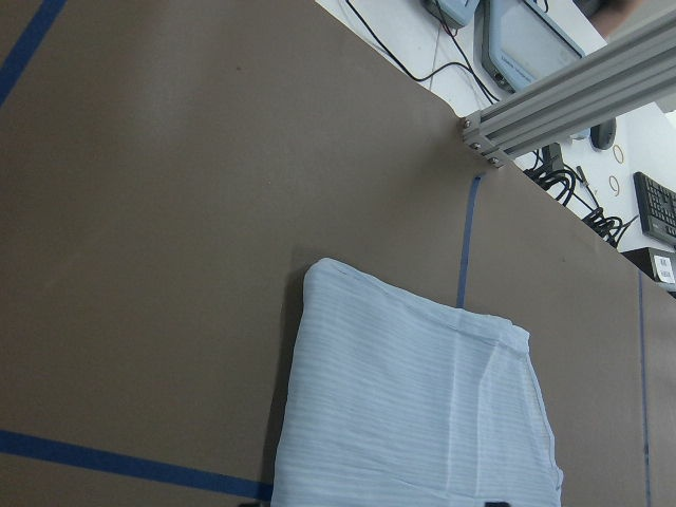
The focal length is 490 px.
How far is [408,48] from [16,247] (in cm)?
57.9

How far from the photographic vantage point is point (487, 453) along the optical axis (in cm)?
45.4

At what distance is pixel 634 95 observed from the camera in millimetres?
431

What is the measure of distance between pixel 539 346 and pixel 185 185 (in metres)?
0.419

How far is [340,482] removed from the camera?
0.352 m

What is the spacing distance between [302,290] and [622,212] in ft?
2.998

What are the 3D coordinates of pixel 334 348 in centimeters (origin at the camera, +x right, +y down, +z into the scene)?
(-0.3, 7.0, 37.4)

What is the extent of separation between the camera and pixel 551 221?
62.8cm

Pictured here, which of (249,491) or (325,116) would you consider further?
(325,116)

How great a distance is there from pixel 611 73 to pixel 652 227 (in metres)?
0.797

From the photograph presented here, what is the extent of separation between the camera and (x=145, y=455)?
278 mm

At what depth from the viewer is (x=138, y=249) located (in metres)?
0.301

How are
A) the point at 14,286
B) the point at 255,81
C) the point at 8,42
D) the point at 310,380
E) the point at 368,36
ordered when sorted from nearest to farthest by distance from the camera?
the point at 14,286, the point at 8,42, the point at 310,380, the point at 255,81, the point at 368,36

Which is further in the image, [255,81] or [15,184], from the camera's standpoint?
[255,81]

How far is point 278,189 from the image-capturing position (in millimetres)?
376

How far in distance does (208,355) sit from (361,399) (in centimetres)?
13.0

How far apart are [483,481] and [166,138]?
1.280ft

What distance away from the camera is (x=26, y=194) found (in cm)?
27.0

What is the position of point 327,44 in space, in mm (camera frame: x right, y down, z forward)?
(-10, -191, 443)

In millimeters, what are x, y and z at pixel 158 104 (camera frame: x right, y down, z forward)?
(-121, -102, 330)

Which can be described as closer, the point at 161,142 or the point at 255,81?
the point at 161,142

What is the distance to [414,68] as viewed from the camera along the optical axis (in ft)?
2.247

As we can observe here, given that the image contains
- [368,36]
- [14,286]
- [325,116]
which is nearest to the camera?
[14,286]
